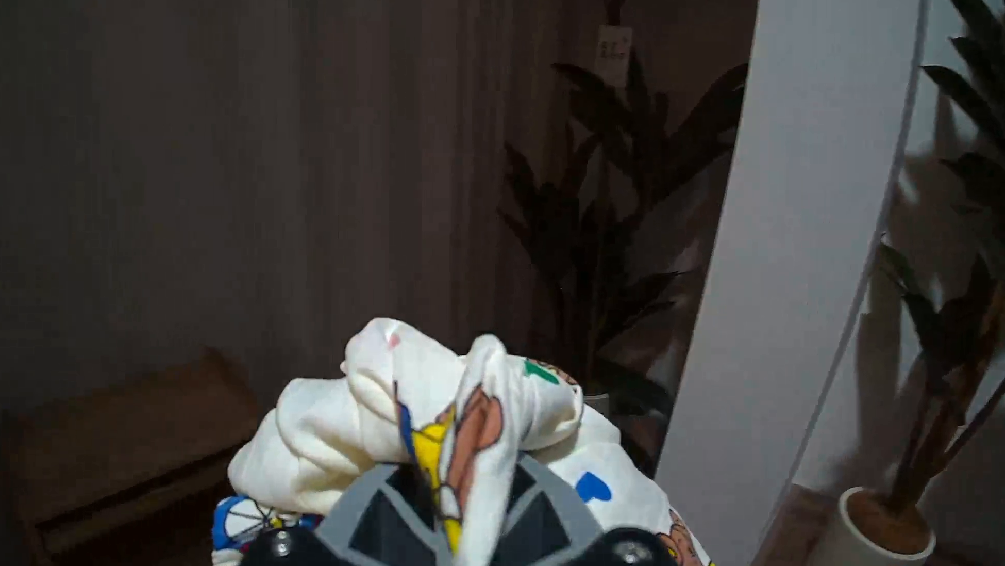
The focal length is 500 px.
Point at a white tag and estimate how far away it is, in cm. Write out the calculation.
Location: (615, 36)
Opposite edges: (608, 85), (616, 26)
Size in the image = √((616 - 608)² + (85 - 26)²) = 60 px
True size ≈ 12.3 cm
Distance from the camera = focal length · true size / size in the image = 500 · 12.3 / 60 = 102.5 cm
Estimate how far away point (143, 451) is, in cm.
75.0
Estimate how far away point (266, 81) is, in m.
0.847
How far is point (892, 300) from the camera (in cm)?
106.4
